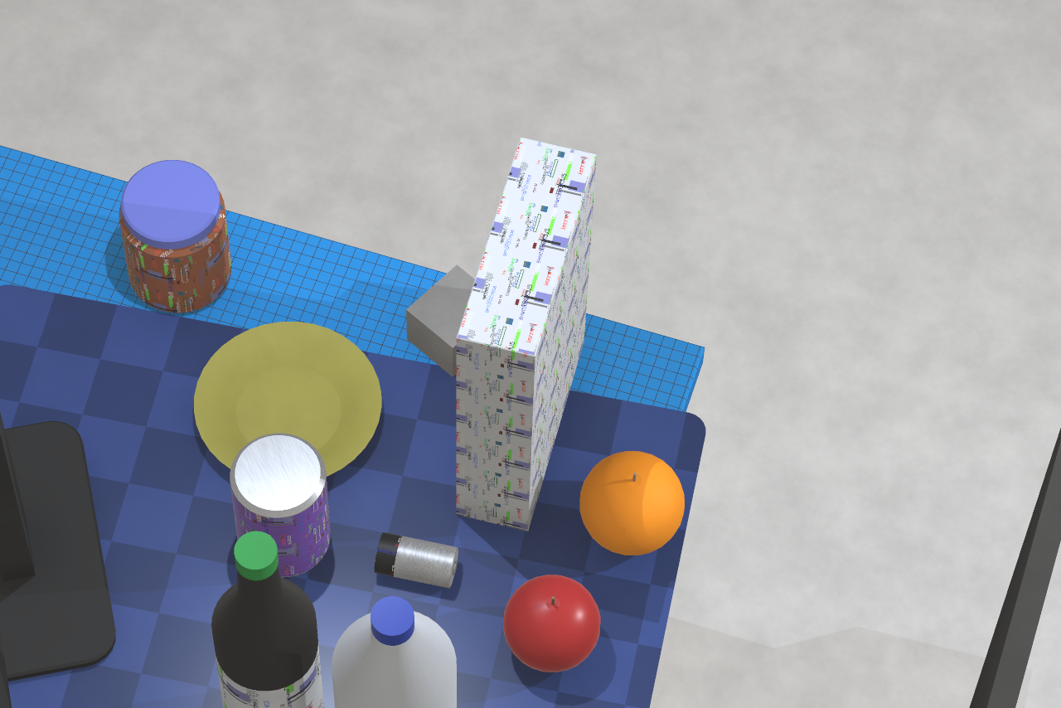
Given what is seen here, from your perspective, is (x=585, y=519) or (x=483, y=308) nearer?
(x=483, y=308)

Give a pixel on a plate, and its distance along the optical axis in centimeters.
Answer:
[288, 392], 268.5 centimeters

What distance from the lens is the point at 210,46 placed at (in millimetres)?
3838

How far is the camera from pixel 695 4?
152.86 inches

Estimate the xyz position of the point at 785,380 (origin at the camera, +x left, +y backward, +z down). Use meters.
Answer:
(-0.281, -3.625, 0.029)

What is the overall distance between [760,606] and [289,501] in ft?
3.516

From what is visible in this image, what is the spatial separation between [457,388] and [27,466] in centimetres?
39.8

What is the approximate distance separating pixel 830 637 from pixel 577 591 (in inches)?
38.73

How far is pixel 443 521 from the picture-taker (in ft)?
8.635

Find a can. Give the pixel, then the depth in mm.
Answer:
(283, 498), 2515 mm

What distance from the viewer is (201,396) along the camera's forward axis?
2664 millimetres

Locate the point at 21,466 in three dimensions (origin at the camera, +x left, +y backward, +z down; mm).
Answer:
(409, -2638, 90)

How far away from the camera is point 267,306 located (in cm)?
273.1

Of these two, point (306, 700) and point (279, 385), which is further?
point (279, 385)

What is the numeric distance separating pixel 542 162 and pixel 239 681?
17.72 inches

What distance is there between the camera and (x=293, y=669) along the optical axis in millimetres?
2374

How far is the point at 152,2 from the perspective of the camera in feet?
12.694

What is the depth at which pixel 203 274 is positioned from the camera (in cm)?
268.2

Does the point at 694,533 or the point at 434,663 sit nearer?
the point at 434,663
